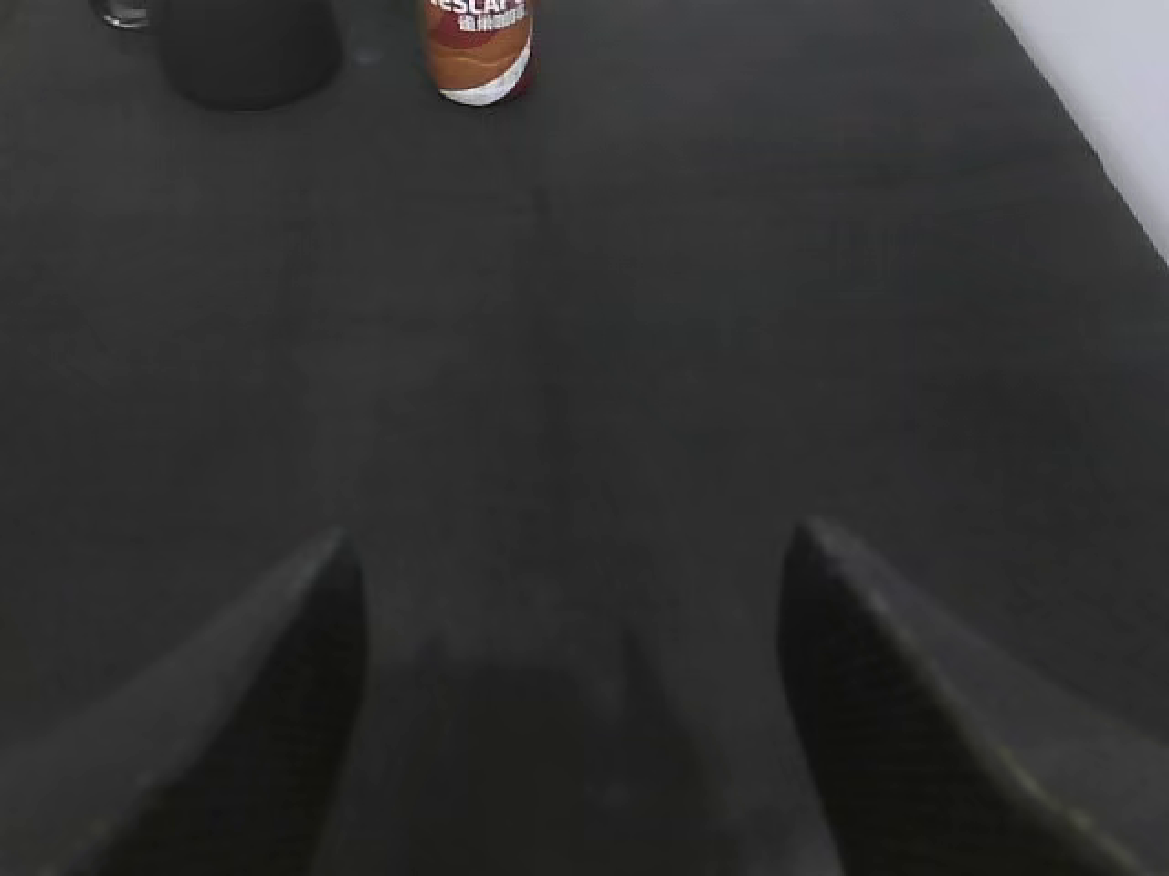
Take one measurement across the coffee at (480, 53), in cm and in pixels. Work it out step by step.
Actual size ≈ 4.0 cm
Edges: (428, 53), (530, 53)
Apparent size = 530 − 428 = 102 px
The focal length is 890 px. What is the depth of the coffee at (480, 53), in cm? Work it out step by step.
Depth = focal length × actual size ÷ apparent size = 890 × 4.0 ÷ 102 = 34.9 cm
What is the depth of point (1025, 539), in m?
0.257
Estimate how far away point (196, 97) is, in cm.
36.4
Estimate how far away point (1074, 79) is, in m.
0.404
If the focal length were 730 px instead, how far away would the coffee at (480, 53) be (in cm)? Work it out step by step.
Depth = focal length × actual size ÷ apparent size = 730 × 4.0 ÷ 102 = 28.6 cm
